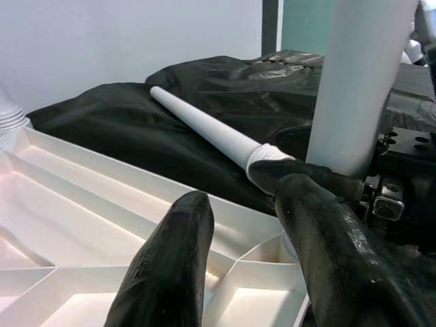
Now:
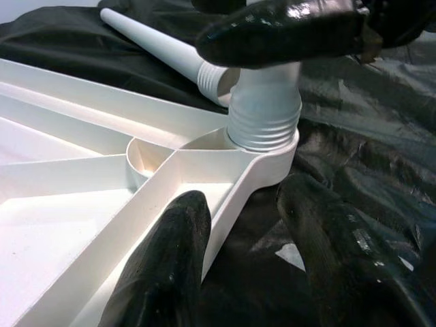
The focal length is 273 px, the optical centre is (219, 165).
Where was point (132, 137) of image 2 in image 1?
hidden
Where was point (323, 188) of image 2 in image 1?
on the gripper
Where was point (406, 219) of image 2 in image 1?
out of view
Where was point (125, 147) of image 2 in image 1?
hidden
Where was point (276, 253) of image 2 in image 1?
out of view
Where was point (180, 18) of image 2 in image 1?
[223, 97]
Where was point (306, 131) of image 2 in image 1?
hidden
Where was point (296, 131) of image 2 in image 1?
hidden
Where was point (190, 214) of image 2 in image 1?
on the gripper
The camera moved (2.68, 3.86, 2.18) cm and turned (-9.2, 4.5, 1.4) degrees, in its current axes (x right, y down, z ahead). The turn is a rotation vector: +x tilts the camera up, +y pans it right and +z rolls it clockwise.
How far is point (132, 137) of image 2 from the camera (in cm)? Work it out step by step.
In image 1: hidden, so can't triangulate
Estimated depth ≈ 19.4 cm
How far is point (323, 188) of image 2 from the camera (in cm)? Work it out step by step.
In image 1: it moves with the camera, so can't triangulate
Estimated depth ≈ 8.4 cm
